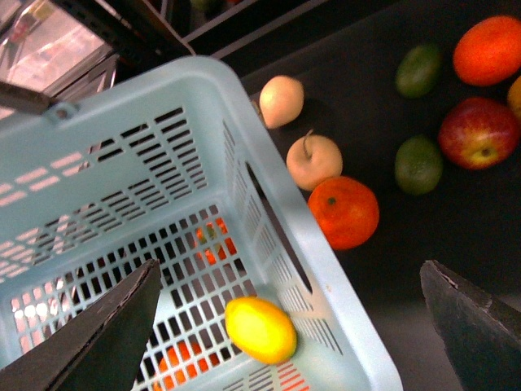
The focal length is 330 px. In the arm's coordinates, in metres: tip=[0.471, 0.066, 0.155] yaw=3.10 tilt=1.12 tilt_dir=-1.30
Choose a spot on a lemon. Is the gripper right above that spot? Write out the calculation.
Lemon: at (259, 327)
Spot straight below the gripper: (374, 319)
Error right in the image: about -0.139 m
Error up in the image: about 0.017 m (as if seen from straight overhead; perspective puts the point's pixel below the landing spot)
Image right, in the arm's axes = (cos(yaw), sin(yaw)) = (cos(3.10), sin(3.10)) = (-0.999, 0.042)
Image up, in the arm's axes = (-sin(yaw), cos(yaw)) = (-0.042, -0.999)
Move = error right * image right + error up * image up = -0.139 * (-0.999, 0.042) + 0.017 * (-0.042, -0.999) = (0.138, -0.023) m
New position = tip + move = (0.471, 0.066) + (0.138, -0.023) = (0.609, 0.043) m
Length of the move = sqrt(0.138^2 + (-0.023)^2) = 0.140 m
Lined up (within 0.02 m)? 0.140 >= 0.02, so no
